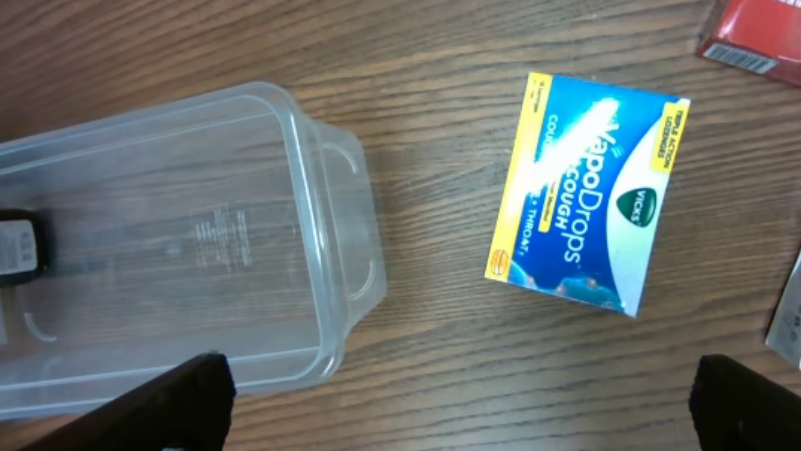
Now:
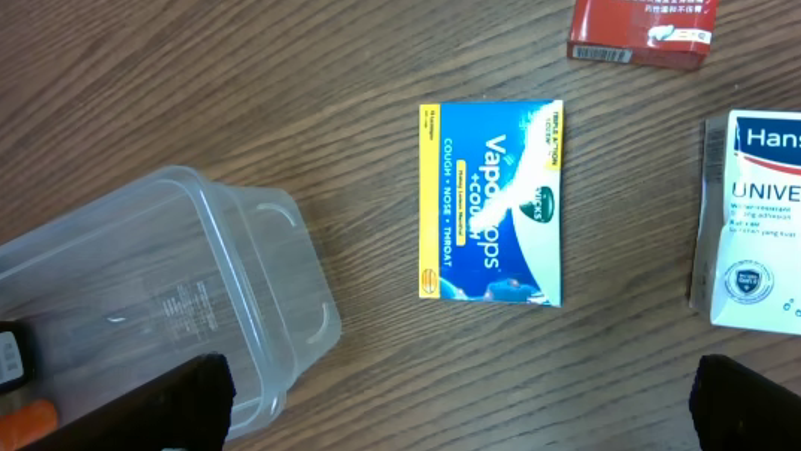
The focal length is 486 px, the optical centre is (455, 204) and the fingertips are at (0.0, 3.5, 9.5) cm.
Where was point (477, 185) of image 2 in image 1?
[575, 172]
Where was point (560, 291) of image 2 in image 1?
[638, 301]
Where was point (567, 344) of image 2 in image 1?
[624, 355]
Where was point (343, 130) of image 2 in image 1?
[430, 82]
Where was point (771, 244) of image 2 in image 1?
out of view
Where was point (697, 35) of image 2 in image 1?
out of view
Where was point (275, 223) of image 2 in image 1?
[336, 165]
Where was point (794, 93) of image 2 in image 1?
out of view
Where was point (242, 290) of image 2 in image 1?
[315, 227]
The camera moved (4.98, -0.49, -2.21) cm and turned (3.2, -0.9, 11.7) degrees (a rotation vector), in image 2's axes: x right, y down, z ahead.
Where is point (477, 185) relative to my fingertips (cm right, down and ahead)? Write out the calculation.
In image 1: (575, 172)
Lens distortion: small
With the camera's turn undone = (575, 172) rotated by (-3.2, 0.9, -11.7) degrees = (576, 174)
Disparity in x = 576 - 477 = 99 px
Pixels from centre = 576 - 455 = 121 px
Depth = (focal length · move right - pixels from centre · move ahead) / disparity = (486 · 4.98 - 121 · (-2.21)) / 99 = (2420.28 - (-267.41)) / 99 = 2687.69 / 99 = 27.1 cm
Right of the camera = (x - centre x) · depth / focal length = (477 - 455) · 27.1 / 486 = 1.2 cm
Down from the camera = (y - centre y) · depth / focal length = (185 - 204) · 27.1 / 486 = -1.1 cm
From the fingertips = (right, down, depth) - fingertips = (1.2, -1.1, 27.1) - (0.0, 3.5, 9.5) = (1.2, -4.6, 17.6) cm
Is that point where the fingertips would close? no
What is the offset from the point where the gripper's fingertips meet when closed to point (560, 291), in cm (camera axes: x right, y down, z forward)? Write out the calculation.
In image 1: (638, 301)
Lens distortion: small
With the camera's turn undone = (638, 301) rotated by (-3.2, 0.9, -11.7) degrees = (668, 289)
Disparity in x = 668 - 560 = 108 px
Pixels from centre = 668 - 455 = 213 px
Depth = (focal length · move right - pixels from centre · move ahead) / disparity = (486 · 4.98 - 213 · (-2.21)) / 108 = (2420.28 - (-470.73)) / 108 = 2891.01 / 108 = 26.8 cm
Right of the camera = (x - centre x) · depth / focal length = (560 - 455) · 26.8 / 486 = 5.8 cm
Down from the camera = (y - centre y) · depth / focal length = (291 - 204) · 26.8 / 486 = 4.8 cm
From the fingertips = (right, down, depth) - fingertips = (5.8, 4.8, 26.8) - (0.0, 3.5, 9.5) = (5.8, 1.3, 17.3) cm
Is that point where the fingertips would close? no
